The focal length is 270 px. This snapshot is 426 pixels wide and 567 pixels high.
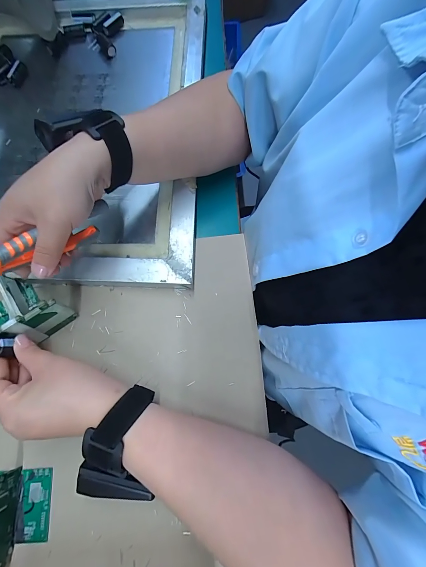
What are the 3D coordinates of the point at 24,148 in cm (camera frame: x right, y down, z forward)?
(-28.2, -20.2, 37.0)

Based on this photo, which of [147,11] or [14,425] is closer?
[14,425]

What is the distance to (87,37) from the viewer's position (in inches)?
17.20

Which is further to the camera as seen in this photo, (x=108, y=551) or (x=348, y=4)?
(x=108, y=551)

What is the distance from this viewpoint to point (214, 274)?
331 millimetres

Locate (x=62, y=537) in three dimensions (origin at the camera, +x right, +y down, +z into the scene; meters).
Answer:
(-0.142, 0.236, 0.250)

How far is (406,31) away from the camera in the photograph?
0.508ft

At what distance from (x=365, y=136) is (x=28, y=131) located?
1.502 ft

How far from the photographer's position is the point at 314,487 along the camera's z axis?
23.6cm

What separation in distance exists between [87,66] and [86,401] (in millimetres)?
517

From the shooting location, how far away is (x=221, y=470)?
0.712 ft

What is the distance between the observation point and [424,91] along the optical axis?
13.5 cm

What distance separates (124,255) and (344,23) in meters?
0.286

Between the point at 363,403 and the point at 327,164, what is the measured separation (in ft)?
0.526

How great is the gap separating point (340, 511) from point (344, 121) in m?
0.283

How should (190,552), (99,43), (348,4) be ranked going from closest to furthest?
(348,4)
(190,552)
(99,43)

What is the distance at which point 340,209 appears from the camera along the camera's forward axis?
0.202 meters

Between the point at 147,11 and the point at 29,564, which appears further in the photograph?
the point at 147,11

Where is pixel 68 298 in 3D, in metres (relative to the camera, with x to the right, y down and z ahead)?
(-0.177, 0.017, 0.315)

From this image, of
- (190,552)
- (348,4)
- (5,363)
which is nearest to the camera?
(348,4)

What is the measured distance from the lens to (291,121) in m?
0.248

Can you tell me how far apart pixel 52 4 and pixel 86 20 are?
0.218 feet

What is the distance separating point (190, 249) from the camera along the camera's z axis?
31.4cm
